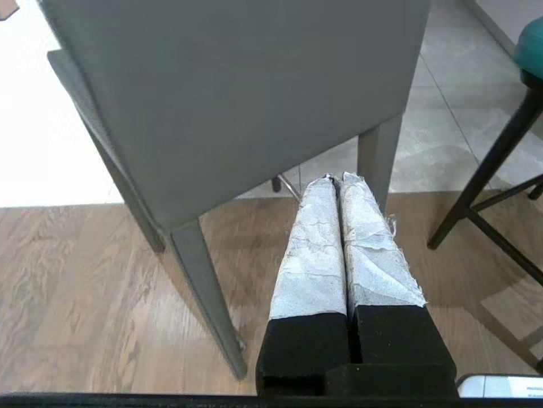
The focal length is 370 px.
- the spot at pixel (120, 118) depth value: 12.2 inches.
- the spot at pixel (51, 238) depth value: 44.8 inches.
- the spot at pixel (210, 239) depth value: 42.7 inches.
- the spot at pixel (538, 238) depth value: 39.1 inches.
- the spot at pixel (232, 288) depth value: 38.5 inches.
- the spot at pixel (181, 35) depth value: 11.5 inches.
